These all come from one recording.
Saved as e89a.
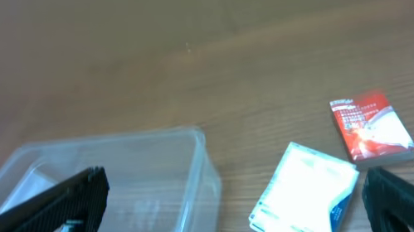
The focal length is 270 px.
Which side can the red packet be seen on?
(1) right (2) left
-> 1
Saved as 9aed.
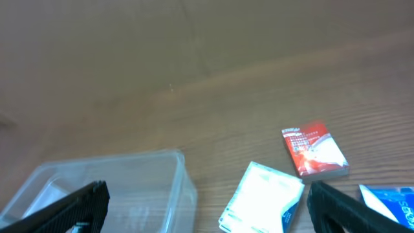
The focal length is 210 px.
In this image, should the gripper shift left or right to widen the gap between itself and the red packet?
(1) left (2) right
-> 1
